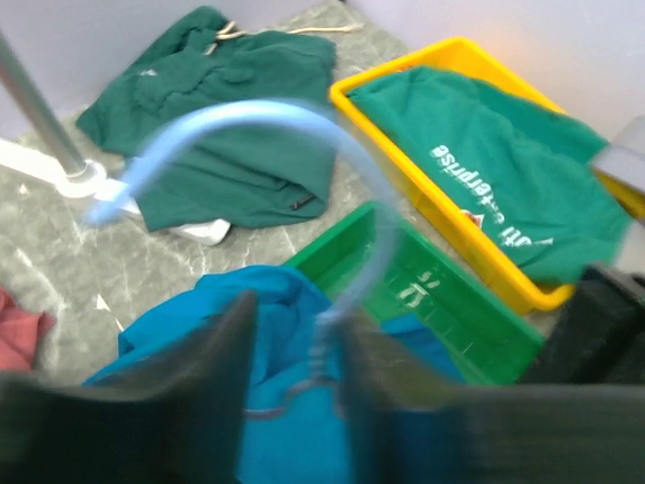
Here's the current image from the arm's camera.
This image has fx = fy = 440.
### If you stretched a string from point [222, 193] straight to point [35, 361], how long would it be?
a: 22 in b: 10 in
b

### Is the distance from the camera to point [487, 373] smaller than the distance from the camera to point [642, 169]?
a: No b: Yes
a

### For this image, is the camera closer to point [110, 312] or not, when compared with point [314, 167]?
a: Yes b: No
a

